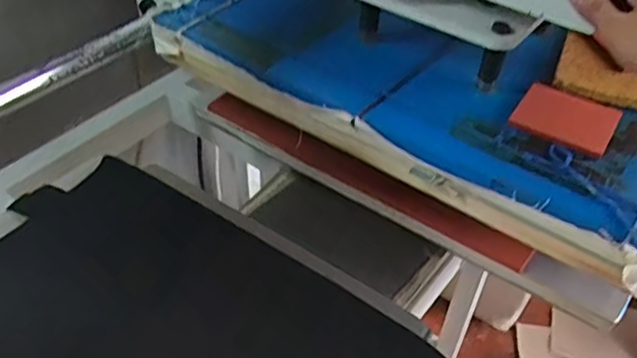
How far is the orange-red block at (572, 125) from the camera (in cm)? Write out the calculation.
Opposite edges: (518, 103), (613, 136)
Actual size ≈ 10.4 cm
Apparent size = sqrt((613 - 518)^2 + (136 - 103)^2) = 101 px
Focal length ≈ 590 px
Depth = focal length * actual size / apparent size = 590 * 10.4 / 101 = 60.8 cm
